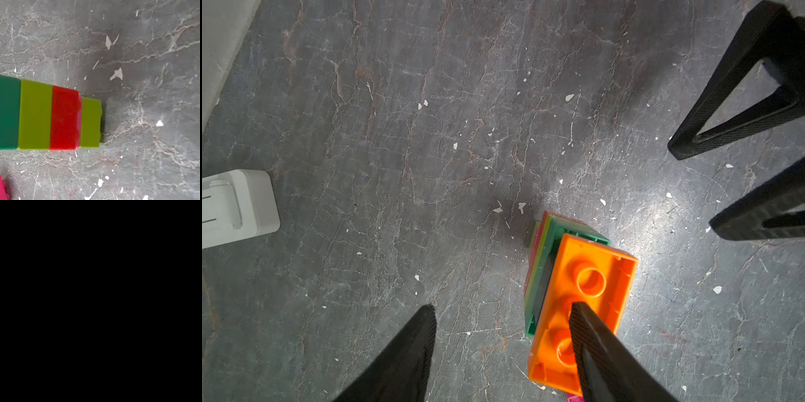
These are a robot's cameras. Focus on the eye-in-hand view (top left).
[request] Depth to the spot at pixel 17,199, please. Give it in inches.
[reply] 10.2 in
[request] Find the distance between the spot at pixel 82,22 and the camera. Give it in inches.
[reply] 8.8 in
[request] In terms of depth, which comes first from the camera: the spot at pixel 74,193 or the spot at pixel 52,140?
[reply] the spot at pixel 52,140
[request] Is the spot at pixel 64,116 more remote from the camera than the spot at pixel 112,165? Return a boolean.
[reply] false
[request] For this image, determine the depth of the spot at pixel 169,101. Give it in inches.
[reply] 6.5 in
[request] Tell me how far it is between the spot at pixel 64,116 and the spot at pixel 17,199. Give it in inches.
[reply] 6.1 in
